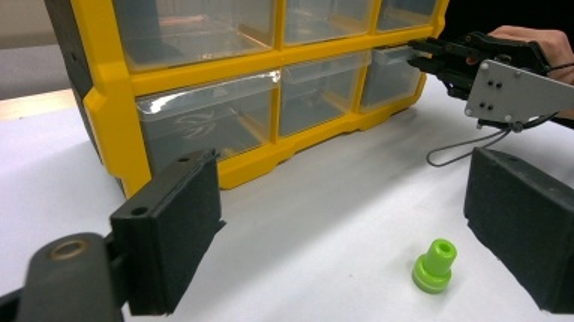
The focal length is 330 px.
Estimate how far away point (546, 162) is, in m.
0.414
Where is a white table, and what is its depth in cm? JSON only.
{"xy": [322, 187], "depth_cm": 31.7}
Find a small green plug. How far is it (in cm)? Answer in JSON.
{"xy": [436, 267], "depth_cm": 22.7}
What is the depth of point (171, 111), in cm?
22.1
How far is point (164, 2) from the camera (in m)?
0.195
